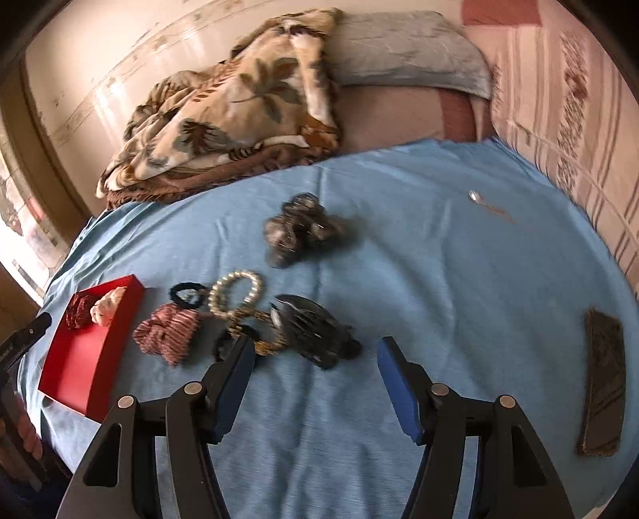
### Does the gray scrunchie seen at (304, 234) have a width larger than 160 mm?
No.

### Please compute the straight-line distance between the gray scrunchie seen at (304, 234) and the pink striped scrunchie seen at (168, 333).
roughly 186 mm

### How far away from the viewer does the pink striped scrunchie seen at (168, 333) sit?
The depth is 222 mm.

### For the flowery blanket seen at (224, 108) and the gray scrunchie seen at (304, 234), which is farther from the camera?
The flowery blanket is farther.

